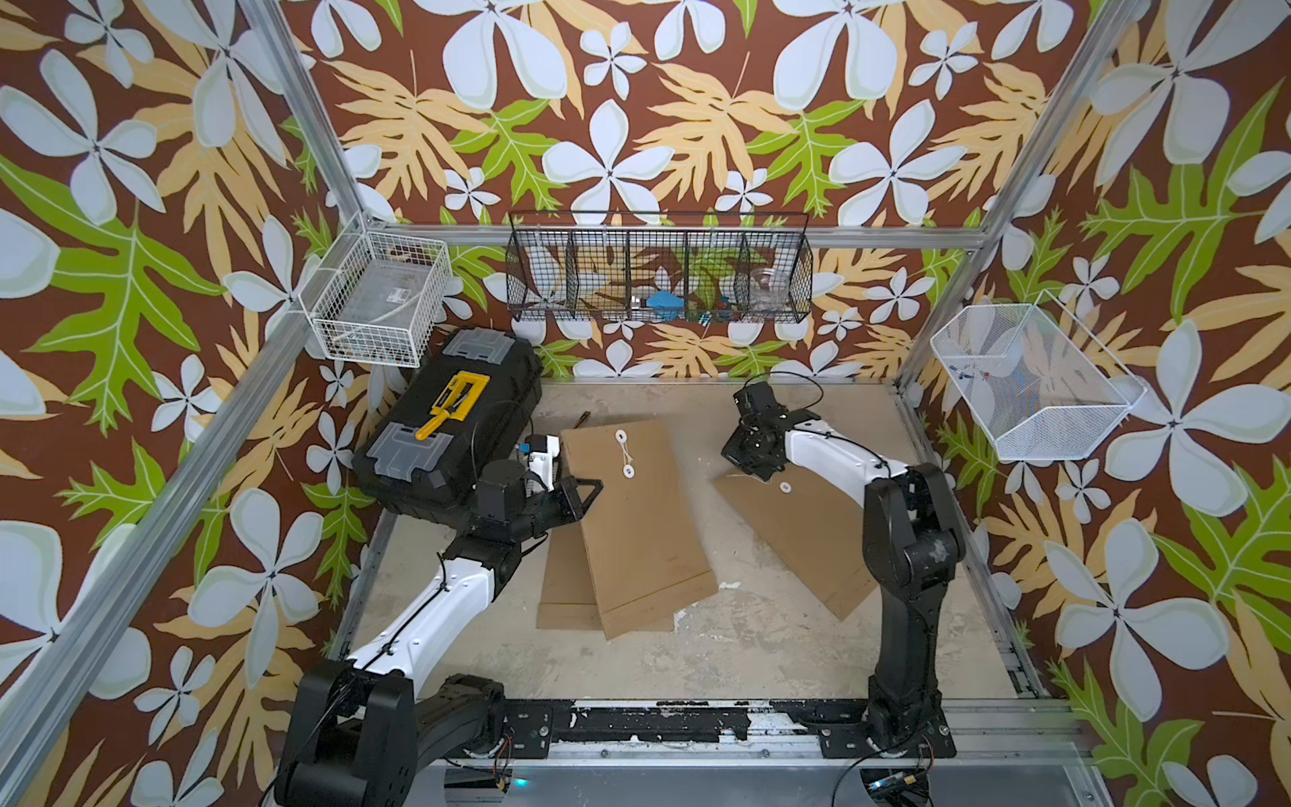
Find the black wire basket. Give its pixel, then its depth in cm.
(600, 282), 101.0 cm
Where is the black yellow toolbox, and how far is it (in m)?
(417, 461), 0.857 m
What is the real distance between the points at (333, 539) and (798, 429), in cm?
81.5
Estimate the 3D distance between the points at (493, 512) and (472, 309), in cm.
63.0
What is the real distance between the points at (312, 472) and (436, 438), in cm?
19.6
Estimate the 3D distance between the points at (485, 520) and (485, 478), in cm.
5.6
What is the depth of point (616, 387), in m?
1.228
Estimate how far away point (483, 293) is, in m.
1.074
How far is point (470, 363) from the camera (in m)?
1.021
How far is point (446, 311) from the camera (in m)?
1.108
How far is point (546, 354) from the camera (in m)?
1.215
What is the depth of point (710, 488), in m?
1.027
